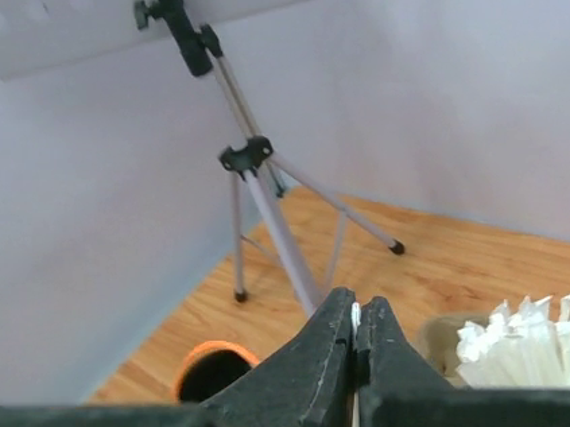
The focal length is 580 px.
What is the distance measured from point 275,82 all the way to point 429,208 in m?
0.328

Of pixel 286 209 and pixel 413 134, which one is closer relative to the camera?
pixel 413 134

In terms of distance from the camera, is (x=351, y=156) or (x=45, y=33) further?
(x=351, y=156)

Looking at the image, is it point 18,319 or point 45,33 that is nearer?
point 45,33

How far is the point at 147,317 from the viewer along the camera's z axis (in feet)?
3.268

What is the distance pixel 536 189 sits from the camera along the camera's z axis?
75.3cm

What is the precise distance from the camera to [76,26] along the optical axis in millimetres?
633

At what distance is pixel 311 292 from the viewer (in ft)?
2.359

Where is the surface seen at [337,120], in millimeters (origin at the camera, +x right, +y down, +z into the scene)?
(89, -150, 939)

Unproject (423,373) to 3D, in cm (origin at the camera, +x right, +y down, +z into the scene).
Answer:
(2.2, 2.5, 8.8)

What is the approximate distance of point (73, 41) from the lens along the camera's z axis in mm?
642

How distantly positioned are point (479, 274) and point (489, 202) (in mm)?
113

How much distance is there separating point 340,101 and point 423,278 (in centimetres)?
30.3

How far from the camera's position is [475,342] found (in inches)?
18.17

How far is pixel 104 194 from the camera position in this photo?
94.4cm

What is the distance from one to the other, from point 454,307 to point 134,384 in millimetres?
484

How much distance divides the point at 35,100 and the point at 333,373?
85.1cm

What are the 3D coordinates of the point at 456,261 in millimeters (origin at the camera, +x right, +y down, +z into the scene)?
(256, 72, 831)

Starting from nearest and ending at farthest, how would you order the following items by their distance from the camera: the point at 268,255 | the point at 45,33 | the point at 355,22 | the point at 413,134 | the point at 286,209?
the point at 45,33, the point at 355,22, the point at 413,134, the point at 268,255, the point at 286,209

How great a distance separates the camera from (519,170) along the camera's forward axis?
0.754m

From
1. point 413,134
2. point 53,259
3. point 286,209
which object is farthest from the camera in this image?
point 286,209

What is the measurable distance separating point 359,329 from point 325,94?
83.2cm

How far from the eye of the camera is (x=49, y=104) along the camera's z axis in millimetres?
866
